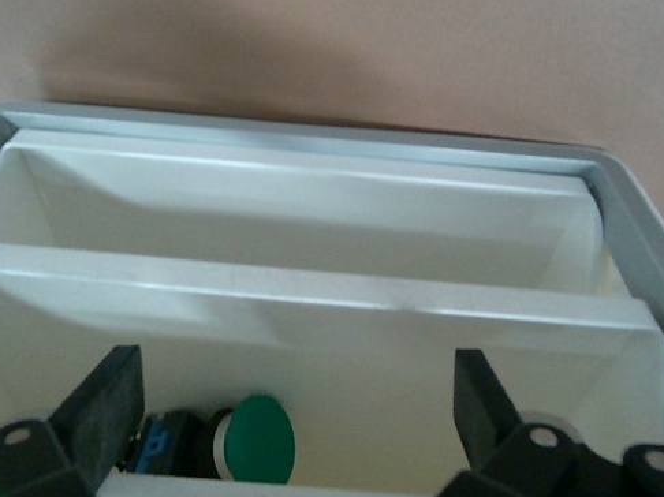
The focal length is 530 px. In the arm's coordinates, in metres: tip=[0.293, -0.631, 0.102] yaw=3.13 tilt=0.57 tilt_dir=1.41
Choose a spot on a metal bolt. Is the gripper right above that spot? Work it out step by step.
Metal bolt: at (660, 459)
Where the gripper would land: (306, 326)
Gap right in the image ≈ 0.074 m
Gap up in the image ≈ 0.048 m, after correcting for the viewing angle (in raw pixels, the point is below the landing spot)
Image right, in the arm's axes = (cos(yaw), sin(yaw)) = (cos(3.13), sin(3.13)) = (-1.000, 0.012)
Image up, in the arm's axes = (-sin(yaw), cos(yaw)) = (-0.012, -1.000)
Move = gap right · image right + gap up · image up = 0.074 · (-1.000, 0.012) + 0.048 · (-0.012, -1.000) = (-0.075, -0.047) m
New position = tip + move = (0.293, -0.631) + (-0.075, -0.047) = (0.218, -0.678) m
Length of the move = √((-0.075)² + (-0.047)²) = 0.089 m
Lined up (within 0.02 m)? 0.089 ≥ 0.02, so no
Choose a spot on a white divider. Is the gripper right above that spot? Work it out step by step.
White divider: at (77, 191)
Where the gripper would land: (306, 326)
Gap right in the image ≈ -0.112 m
Gap up in the image ≈ 0.002 m
Image right, in the arm's axes = (cos(yaw), sin(yaw)) = (cos(3.13), sin(3.13)) = (-1.000, 0.012)
Image up, in the arm's axes = (-sin(yaw), cos(yaw)) = (-0.012, -1.000)
Move = gap right · image right + gap up · image up = -0.112 · (-1.000, 0.012) + 0.002 · (-0.012, -1.000) = (0.112, -0.003) m
New position = tip + move = (0.293, -0.631) + (0.112, -0.003) = (0.405, -0.634) m
Length of the move = √(0.112² + (-0.003)²) = 0.112 m
Lined up (within 0.02 m)? 0.112 ≥ 0.02, so no
